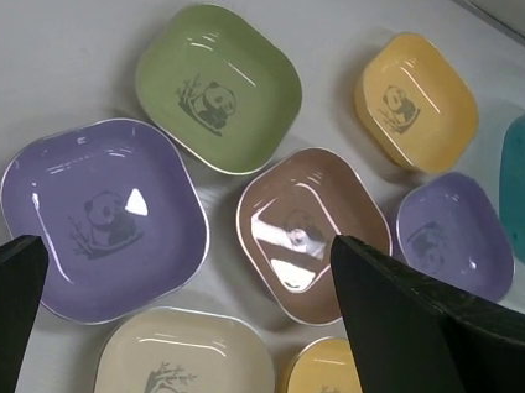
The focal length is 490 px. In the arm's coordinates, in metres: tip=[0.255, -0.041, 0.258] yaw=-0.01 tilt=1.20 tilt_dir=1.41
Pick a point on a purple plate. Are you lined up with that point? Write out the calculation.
Purple plate: pixel (104, 189)
Where the gripper would land if it went straight down: (80, 296)
Offset right in the picture ≈ 0.014 m
Offset up in the picture ≈ 0.087 m
Picture right, in the arm's axes = (cos(yaw), sin(yaw)) = (cos(-0.01), sin(-0.01)) = (1.000, -0.010)
Picture up, in the arm's axes = (-sin(yaw), cos(yaw)) = (0.010, 1.000)
Move = offset right · picture right + offset up · picture up = 0.014 · (1.000, -0.010) + 0.087 · (0.010, 1.000) = (0.015, 0.087) m
Target = tip + move = (0.255, -0.041) + (0.015, 0.087) = (0.270, 0.046) m
Length of the move = √(0.015² + 0.087²) = 0.088 m
Lined up (within 0.02 m)? 0.088 ≥ 0.02, so no
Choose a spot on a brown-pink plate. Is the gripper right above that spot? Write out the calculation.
Brown-pink plate: pixel (310, 199)
Where the gripper would land if it went straight down: (80, 296)
Offset right in the picture ≈ 0.212 m
Offset up in the picture ≈ 0.098 m
Picture right, in the arm's axes = (cos(yaw), sin(yaw)) = (cos(-0.01), sin(-0.01)) = (1.000, -0.010)
Picture up, in the arm's axes = (-sin(yaw), cos(yaw)) = (0.010, 1.000)
Move = offset right · picture right + offset up · picture up = 0.212 · (1.000, -0.010) + 0.098 · (0.010, 1.000) = (0.213, 0.096) m
Target = tip + move = (0.255, -0.041) + (0.213, 0.096) = (0.468, 0.055) m
Length of the move = √(0.213² + 0.096²) = 0.234 m
Lined up (within 0.02 m)? 0.234 ≥ 0.02, so no
